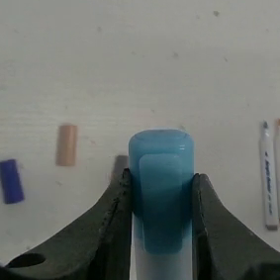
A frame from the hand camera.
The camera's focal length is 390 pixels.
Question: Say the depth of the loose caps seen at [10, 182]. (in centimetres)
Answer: Around 28.0 cm.

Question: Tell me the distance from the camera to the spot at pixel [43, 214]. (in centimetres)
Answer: Around 29.6 cm.

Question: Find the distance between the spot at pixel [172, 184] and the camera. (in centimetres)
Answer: Around 14.0 cm.

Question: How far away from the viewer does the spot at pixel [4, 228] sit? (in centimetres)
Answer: Around 28.4 cm.

